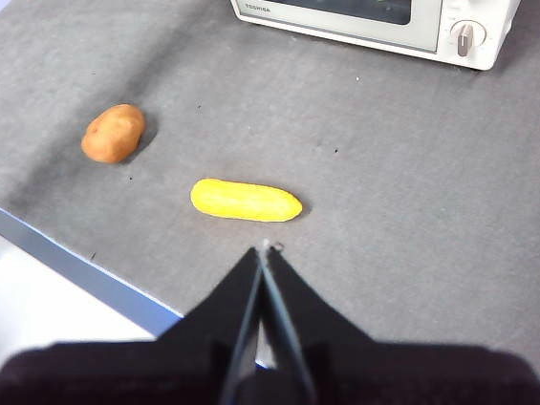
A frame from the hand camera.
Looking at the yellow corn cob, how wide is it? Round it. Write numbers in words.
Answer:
Four centimetres.
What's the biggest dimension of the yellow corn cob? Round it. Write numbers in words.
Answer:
Thirteen centimetres.
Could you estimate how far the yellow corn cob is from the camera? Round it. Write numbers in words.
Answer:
Forty-nine centimetres.
